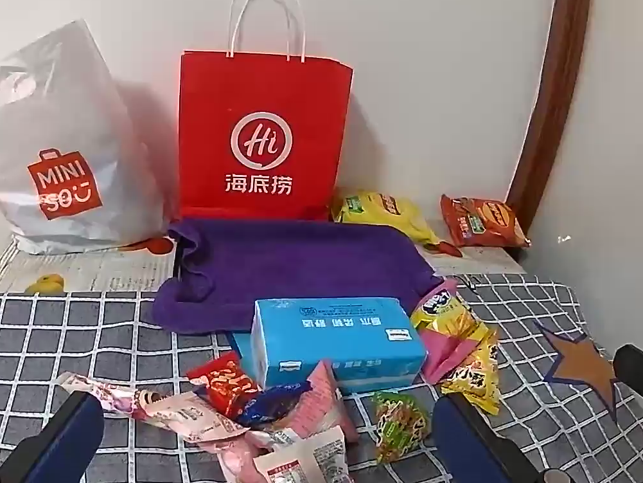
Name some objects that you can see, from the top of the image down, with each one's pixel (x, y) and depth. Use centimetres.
- yellow snack bag: [368, 208]; 62.8 cm
- red snack packet: [469, 222]; 66.3 cm
- purple towel: [224, 266]; 52.4 cm
- yellow snack bag: [445, 315]; 38.6 cm
- blue tissue box: [369, 343]; 34.8 cm
- yellow snack bag: [476, 379]; 35.7 cm
- red snack packet: [228, 387]; 33.3 cm
- pink snack packet: [113, 398]; 30.4 cm
- pink snack packet: [321, 408]; 29.2 cm
- pink snack packet: [187, 414]; 29.4 cm
- green candy packet: [402, 423]; 28.6 cm

